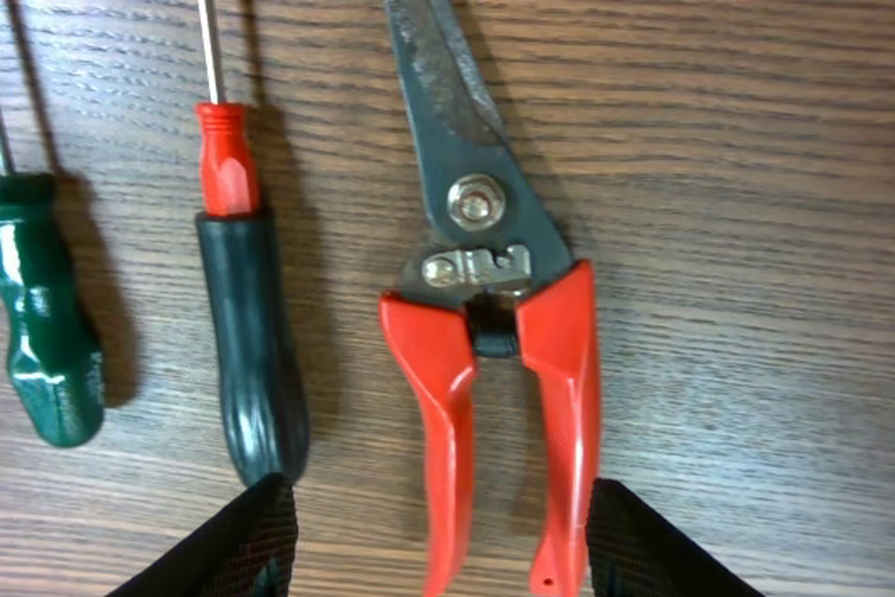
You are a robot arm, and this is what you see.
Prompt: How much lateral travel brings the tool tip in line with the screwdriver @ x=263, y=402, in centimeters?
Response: Something like 4.3 cm to the left.

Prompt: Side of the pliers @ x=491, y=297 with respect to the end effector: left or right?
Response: The answer is right.

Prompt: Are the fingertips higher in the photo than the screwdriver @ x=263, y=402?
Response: No.

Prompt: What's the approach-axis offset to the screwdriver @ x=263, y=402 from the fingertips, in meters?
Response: About 0.039 m along the axis.

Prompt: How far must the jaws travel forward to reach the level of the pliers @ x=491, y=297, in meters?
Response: 0.048 m or so.

